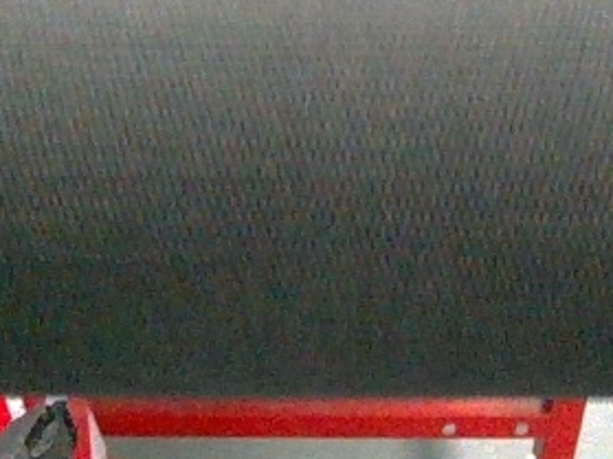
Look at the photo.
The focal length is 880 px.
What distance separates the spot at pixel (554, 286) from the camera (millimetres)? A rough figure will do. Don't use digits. One hundred forty-two millimetres
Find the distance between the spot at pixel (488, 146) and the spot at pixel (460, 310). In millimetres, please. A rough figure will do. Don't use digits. Twenty-seven millimetres
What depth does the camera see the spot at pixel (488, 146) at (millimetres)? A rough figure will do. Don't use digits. One hundred forty-one millimetres
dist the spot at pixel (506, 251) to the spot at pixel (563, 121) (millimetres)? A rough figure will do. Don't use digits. Twenty-three millimetres
